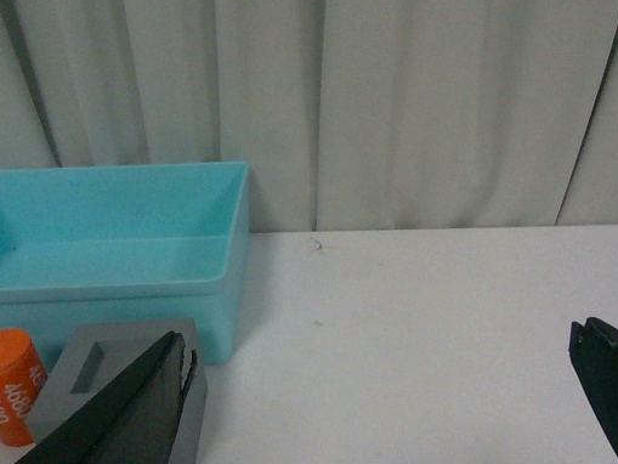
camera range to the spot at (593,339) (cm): 9.3
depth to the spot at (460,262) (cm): 56.9
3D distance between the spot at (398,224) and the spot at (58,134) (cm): 42.8
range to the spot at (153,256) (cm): 58.4
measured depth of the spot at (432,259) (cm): 57.6
